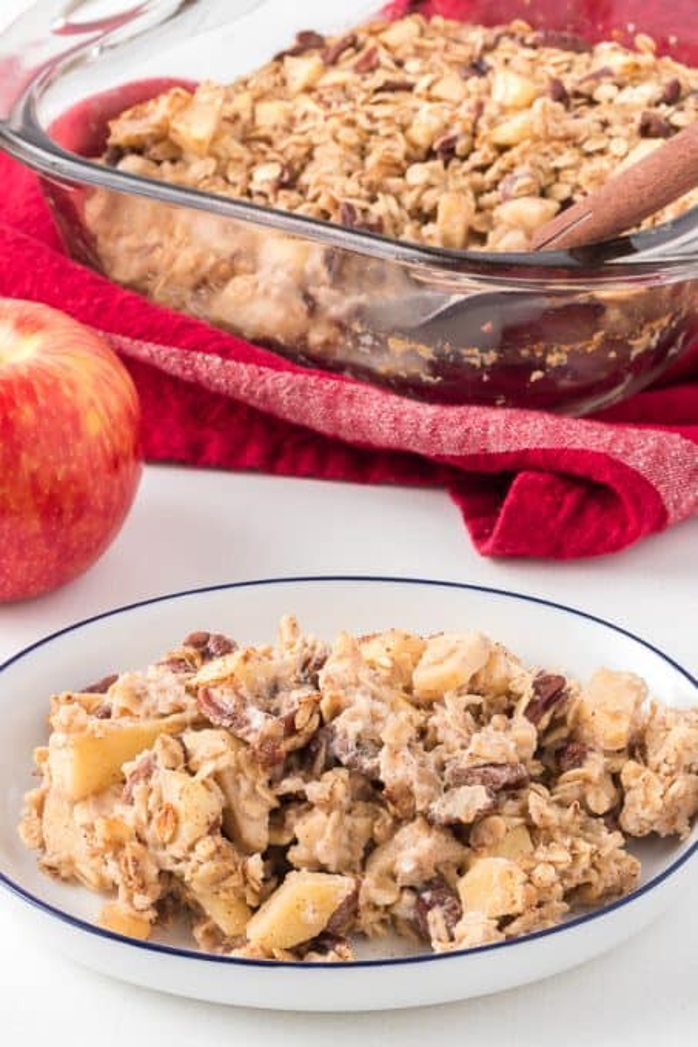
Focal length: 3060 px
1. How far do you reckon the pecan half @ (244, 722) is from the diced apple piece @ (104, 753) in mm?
~31 mm
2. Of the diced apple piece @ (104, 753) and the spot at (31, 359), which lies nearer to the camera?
the diced apple piece @ (104, 753)
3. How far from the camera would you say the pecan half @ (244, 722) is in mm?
~638 mm
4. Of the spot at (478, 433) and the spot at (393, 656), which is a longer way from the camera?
the spot at (478, 433)
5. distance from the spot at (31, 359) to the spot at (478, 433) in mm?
~127 mm
